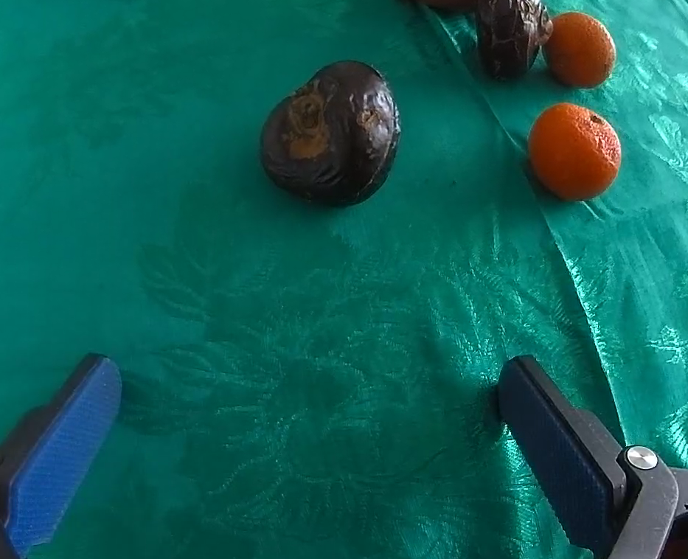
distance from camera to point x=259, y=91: 15 cm
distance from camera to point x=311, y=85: 12 cm
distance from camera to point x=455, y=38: 17 cm
